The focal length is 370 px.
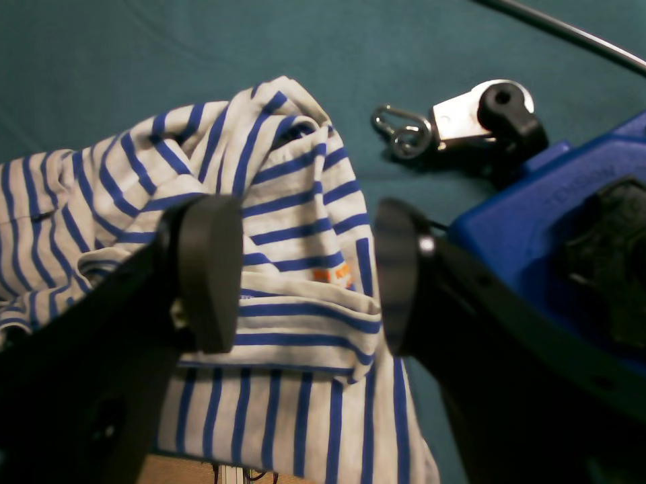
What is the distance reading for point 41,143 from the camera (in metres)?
0.262

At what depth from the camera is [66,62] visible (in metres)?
0.261

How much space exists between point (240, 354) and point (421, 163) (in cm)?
13.8

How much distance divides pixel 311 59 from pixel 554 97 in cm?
13.1

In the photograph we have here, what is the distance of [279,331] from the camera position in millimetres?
172

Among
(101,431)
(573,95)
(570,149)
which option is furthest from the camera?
(573,95)

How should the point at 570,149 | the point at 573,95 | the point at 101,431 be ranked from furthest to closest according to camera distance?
1. the point at 573,95
2. the point at 570,149
3. the point at 101,431

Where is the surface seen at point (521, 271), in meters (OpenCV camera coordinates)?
(0.081, 0.012, 0.156)

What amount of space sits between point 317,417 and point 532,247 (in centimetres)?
13.0

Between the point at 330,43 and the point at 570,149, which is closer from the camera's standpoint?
the point at 570,149

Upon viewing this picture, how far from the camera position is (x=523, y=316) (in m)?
0.067

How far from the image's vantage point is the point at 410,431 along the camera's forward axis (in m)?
0.182

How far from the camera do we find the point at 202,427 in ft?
0.677

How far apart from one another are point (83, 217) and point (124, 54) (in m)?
0.124

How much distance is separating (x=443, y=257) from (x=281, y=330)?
4.23 inches

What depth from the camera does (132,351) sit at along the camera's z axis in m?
0.071

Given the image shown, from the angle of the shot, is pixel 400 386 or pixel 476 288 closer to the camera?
pixel 476 288

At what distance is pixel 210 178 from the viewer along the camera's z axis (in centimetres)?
19.9

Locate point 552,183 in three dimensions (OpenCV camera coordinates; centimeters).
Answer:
(9.4, -2.4, 15.6)

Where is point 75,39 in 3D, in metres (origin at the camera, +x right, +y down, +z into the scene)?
(-0.182, -0.149, 0.260)

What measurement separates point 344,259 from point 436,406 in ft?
0.297

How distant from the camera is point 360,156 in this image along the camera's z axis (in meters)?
0.210

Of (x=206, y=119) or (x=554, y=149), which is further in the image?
(x=206, y=119)
